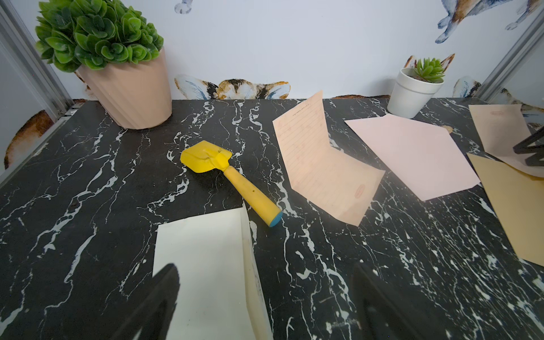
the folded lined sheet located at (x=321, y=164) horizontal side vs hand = right
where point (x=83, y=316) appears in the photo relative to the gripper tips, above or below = below
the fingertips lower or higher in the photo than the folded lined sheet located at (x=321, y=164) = lower
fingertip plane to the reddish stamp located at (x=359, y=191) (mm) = 190
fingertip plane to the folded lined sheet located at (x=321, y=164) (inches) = 9.5
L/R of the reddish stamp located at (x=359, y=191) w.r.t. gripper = right
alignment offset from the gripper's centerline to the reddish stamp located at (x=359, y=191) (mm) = 148 to the right; 82 down
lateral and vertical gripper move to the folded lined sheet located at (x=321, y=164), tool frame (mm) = 98 to the right; 63 down
